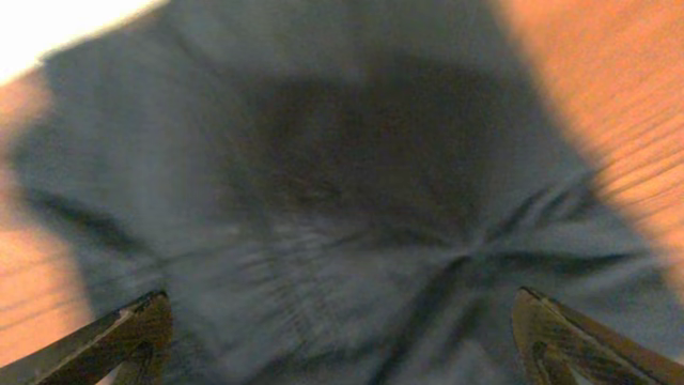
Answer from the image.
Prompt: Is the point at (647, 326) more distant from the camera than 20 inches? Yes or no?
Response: No

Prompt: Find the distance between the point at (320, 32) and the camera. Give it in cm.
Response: 20.9 centimetres

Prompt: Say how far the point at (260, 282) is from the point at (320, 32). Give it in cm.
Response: 15.0 centimetres

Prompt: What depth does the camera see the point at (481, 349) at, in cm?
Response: 17.1 centimetres

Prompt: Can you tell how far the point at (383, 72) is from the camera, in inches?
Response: 7.9 inches

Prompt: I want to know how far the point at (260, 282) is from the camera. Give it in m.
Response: 0.189 metres

